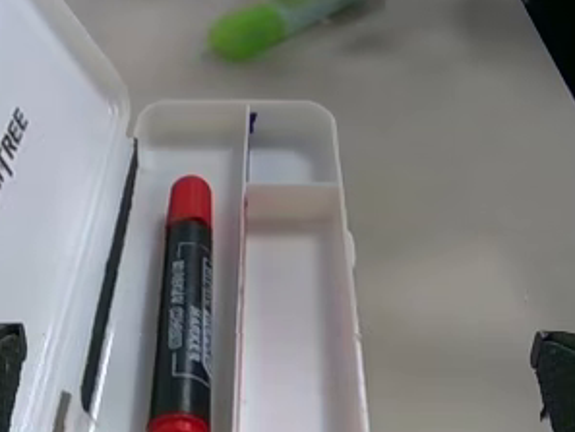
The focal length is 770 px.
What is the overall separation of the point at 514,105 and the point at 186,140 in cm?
14.5

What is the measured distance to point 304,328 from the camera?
0.795 feet

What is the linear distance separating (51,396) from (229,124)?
15.0 cm

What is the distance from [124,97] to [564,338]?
0.778ft

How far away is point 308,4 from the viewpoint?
1.281ft

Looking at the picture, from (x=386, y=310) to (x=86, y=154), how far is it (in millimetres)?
118

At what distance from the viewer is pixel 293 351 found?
9.22 inches

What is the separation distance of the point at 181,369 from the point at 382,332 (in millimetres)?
67

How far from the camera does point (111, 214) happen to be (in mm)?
264

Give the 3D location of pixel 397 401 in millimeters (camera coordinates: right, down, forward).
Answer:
(32, 55, 223)

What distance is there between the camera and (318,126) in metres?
0.321

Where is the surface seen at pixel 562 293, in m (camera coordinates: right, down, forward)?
(0.092, 0.026, 0.262)

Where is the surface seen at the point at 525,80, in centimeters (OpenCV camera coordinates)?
(10.8, -6.1, 36.6)

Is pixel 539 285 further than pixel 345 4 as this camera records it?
No

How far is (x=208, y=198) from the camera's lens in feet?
0.915

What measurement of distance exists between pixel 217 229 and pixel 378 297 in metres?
0.063

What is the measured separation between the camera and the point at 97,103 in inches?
11.51

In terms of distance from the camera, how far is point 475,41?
1.291 ft

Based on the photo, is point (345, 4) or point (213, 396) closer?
point (213, 396)

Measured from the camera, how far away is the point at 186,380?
0.692 feet
